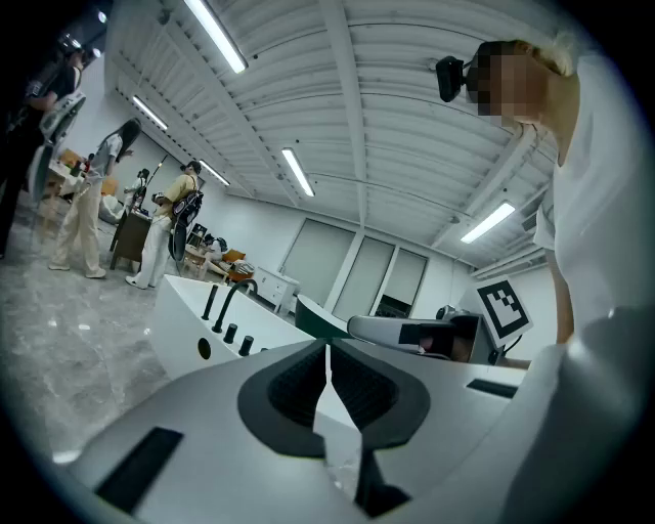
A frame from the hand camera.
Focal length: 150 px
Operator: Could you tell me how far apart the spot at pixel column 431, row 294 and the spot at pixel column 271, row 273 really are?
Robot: About 371.2 cm
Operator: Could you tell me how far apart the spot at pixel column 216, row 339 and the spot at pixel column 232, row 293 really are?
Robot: About 23.1 cm
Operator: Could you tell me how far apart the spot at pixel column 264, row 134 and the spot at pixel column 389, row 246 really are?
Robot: About 357.9 cm
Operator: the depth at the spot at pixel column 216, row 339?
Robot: About 57.7 cm
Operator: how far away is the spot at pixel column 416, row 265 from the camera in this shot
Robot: About 339.6 cm
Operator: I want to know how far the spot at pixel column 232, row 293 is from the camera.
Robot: About 65.4 cm
